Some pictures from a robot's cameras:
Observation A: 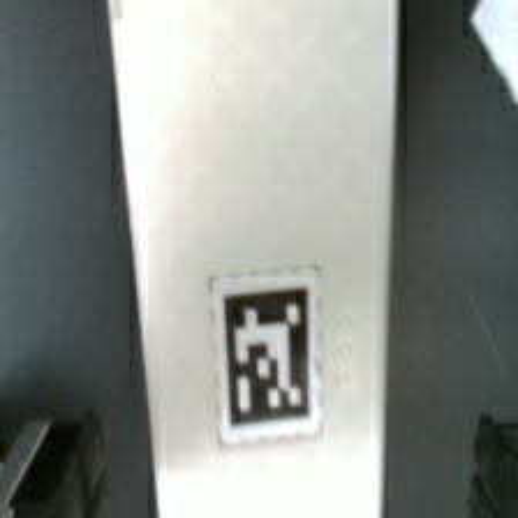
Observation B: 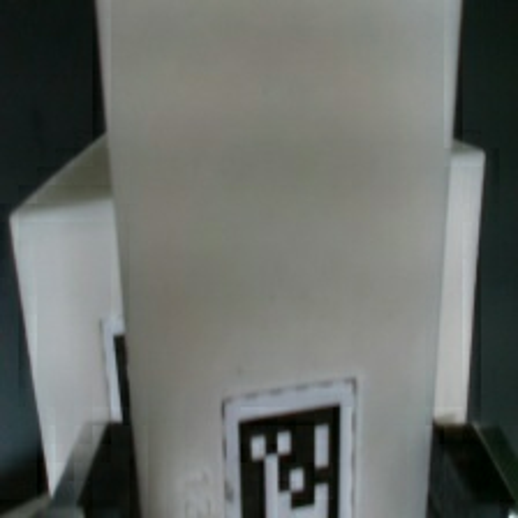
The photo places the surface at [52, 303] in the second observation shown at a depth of 10.7 centimeters.
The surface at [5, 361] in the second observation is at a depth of 22.5 centimeters.
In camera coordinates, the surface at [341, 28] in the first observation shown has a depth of 7.6 centimeters.
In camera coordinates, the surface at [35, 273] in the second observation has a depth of 10.5 centimeters.
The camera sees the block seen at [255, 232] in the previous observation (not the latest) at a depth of 8.3 centimeters.
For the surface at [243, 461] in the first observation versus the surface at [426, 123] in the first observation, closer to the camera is the surface at [243, 461] in the first observation.
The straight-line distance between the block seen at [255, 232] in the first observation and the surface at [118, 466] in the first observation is 7.9 centimeters.
